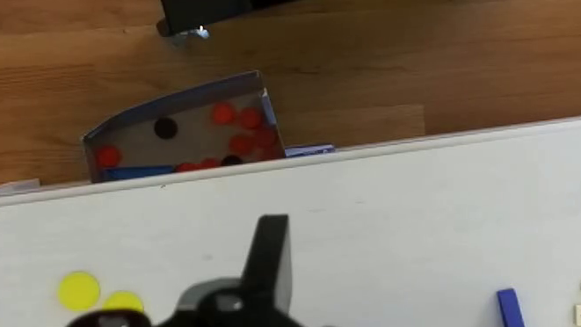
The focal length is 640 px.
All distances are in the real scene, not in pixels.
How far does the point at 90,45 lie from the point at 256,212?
75.2 centimetres

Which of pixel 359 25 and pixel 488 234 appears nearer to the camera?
pixel 488 234

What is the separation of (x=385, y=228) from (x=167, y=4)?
2.080ft

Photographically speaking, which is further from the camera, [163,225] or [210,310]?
[163,225]

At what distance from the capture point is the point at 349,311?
1.802 ft

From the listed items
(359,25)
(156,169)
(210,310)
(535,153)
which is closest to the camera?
(210,310)

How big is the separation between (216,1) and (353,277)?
0.62 meters

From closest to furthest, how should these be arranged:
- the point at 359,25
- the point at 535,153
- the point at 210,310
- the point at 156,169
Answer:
the point at 210,310 < the point at 535,153 < the point at 156,169 < the point at 359,25

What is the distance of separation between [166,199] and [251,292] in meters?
0.43

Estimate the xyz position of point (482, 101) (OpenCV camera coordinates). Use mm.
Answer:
(349, -113, 1148)

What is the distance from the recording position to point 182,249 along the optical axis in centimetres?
54.6

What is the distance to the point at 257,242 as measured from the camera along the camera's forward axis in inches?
5.59

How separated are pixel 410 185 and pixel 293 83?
64.7cm

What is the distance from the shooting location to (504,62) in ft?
3.74

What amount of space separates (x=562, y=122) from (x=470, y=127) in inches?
24.79

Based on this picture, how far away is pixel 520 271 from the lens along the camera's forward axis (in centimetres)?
54.2

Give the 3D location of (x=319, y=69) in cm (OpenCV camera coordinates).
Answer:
(5.3, -16.9, 115.1)

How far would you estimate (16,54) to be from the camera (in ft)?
3.89

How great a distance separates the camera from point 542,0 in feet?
3.70

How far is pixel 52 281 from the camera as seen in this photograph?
1.806ft

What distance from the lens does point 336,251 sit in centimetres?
54.4

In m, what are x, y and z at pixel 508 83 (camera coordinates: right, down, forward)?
(0.396, -0.145, 1.143)

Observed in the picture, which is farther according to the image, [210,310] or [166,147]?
[166,147]
